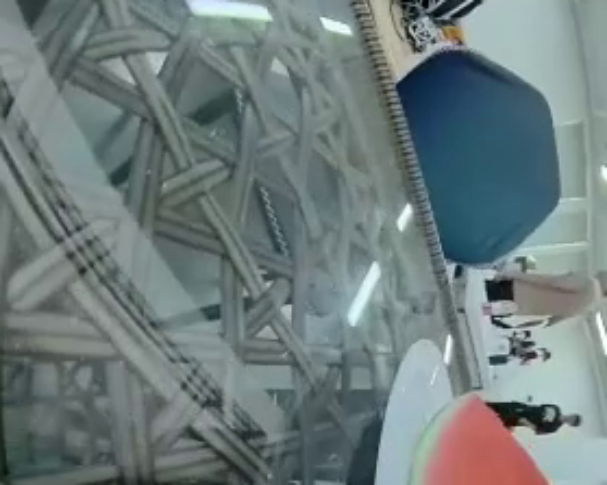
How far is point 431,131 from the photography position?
647 mm

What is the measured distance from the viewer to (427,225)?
0.236 metres

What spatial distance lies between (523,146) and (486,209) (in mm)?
157

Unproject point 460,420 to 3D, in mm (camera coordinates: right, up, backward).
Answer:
(77, -86, -133)

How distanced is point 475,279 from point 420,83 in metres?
1.153

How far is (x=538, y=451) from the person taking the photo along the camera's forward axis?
143.3 centimetres

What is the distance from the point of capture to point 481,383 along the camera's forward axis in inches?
58.37

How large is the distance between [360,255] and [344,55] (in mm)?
111

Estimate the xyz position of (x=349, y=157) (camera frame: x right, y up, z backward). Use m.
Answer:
(0.021, 0.041, -0.163)

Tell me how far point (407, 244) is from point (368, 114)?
81mm

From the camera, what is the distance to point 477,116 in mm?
616

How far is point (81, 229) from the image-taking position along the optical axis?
0.062m

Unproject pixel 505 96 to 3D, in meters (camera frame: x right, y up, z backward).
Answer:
(0.383, 0.322, -0.601)

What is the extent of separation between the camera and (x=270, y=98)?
0.121 meters

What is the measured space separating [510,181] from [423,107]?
9.11 inches

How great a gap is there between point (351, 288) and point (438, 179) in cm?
59.7

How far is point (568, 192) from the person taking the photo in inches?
183.92

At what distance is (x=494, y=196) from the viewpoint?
629mm
